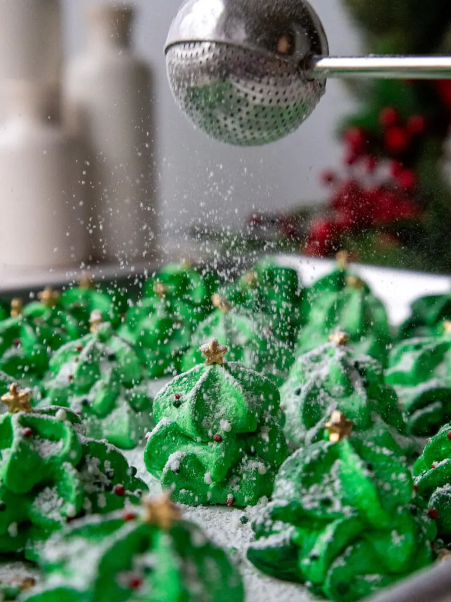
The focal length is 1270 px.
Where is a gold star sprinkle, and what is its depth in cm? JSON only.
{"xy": [160, 511], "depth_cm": 25.9}
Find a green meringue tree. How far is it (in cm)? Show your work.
Pixel: (218, 434)
Edges: (209, 502), (226, 347)
Size in pixels = sqrt((226 - 209)**2 + (502 - 347)**2) = 156 px
Physical size ~ 4.8 cm
Distance = focal length * physical size / size in pixels = 1270 * 4.8 / 156 = 39.1 cm
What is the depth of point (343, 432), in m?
0.332
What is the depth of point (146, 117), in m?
0.564
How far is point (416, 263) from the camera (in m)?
0.529
